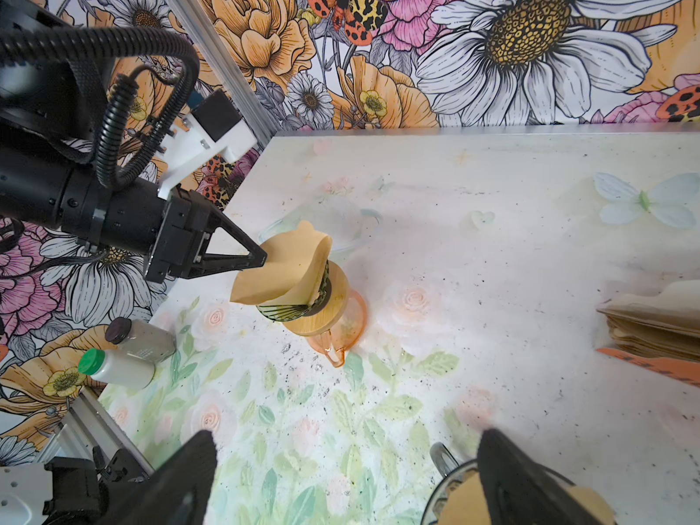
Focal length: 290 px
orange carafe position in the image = 351,323
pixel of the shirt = No shirt in view.
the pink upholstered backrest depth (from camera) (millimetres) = Pink upholstered backrest not found.
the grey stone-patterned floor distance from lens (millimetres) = Not in this picture.
